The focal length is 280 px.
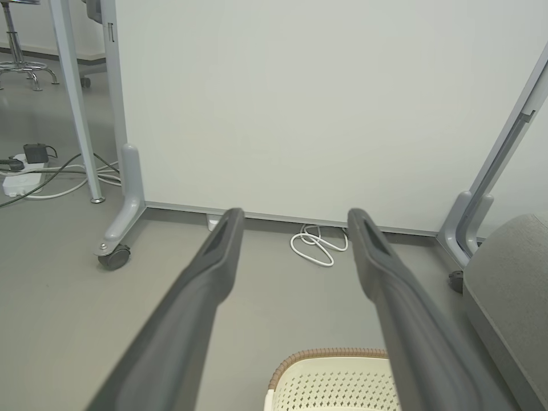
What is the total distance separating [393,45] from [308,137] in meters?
0.283

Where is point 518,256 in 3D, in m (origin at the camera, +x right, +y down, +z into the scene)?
(0.481, 0.101, 0.492)

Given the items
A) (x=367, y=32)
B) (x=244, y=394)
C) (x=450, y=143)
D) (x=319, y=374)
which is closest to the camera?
(x=319, y=374)

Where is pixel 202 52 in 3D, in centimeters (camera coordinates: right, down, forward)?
(-15.5, -33.3, 61.0)

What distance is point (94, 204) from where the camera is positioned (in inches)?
35.87

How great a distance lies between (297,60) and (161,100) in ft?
1.077

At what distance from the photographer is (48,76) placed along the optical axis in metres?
2.093

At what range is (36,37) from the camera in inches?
94.21

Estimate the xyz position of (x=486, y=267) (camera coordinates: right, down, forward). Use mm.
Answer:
(469, 138, 564)

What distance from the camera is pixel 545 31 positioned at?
1.774 feet

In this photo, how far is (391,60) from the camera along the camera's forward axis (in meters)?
0.597

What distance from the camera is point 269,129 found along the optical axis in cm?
69.7

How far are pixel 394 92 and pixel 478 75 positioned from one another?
0.684ft

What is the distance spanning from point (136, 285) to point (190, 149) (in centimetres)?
34.8

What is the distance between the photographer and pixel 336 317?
0.657 meters

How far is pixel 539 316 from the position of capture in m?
0.427

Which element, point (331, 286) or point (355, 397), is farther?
point (331, 286)

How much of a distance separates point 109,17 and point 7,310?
24.59 inches

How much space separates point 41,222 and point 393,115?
3.230 ft

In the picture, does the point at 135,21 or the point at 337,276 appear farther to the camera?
the point at 337,276

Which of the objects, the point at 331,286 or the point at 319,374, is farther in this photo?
the point at 331,286

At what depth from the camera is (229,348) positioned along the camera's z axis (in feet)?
1.874

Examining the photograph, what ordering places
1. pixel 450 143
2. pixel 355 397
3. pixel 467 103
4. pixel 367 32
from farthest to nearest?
pixel 450 143
pixel 467 103
pixel 367 32
pixel 355 397
